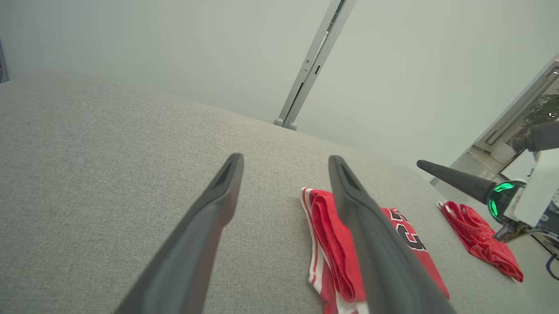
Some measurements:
Between the garment @ [332, 236] and pixel [381, 61], which is nearer the lens?
The garment @ [332, 236]
